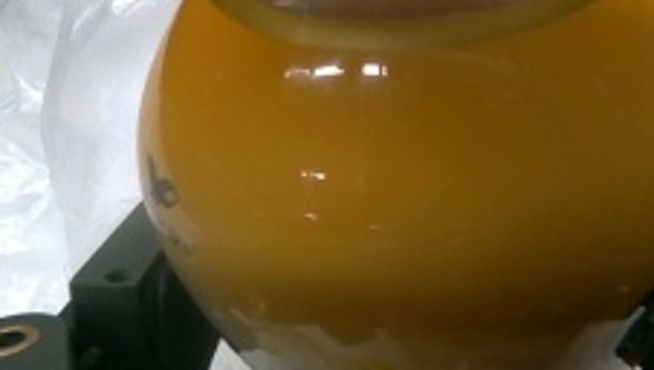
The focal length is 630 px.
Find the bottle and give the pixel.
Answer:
(435, 137)

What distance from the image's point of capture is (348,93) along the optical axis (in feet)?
0.186

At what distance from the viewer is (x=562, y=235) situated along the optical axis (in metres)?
0.055

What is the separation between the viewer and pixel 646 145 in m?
0.056

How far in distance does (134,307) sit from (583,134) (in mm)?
51

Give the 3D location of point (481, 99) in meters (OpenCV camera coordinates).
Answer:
(0.014, -0.008, 0.055)

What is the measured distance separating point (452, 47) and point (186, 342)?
5.2cm

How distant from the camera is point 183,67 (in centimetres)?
6.7

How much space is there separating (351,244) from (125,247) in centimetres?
3.6

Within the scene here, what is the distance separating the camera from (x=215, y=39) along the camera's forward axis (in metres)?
0.065

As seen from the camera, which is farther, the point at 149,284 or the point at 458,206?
the point at 149,284

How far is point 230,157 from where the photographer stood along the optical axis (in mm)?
61

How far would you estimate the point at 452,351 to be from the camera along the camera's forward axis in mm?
60

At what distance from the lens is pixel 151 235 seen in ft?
0.273

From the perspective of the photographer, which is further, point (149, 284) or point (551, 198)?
point (149, 284)

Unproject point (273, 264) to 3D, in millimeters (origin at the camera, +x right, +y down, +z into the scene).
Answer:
(-5, 8, 60)
